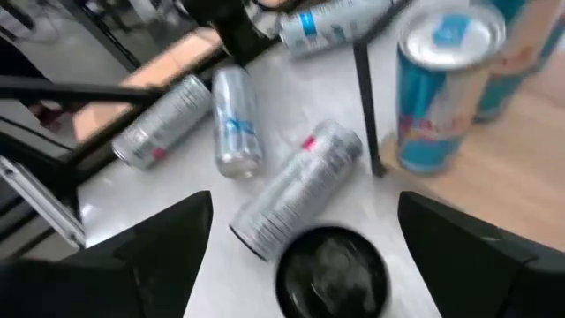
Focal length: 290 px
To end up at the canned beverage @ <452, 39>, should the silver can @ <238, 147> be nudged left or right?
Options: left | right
right

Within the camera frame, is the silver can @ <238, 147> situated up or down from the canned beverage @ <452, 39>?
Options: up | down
down

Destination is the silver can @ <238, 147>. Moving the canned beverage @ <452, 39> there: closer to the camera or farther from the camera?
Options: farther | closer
farther

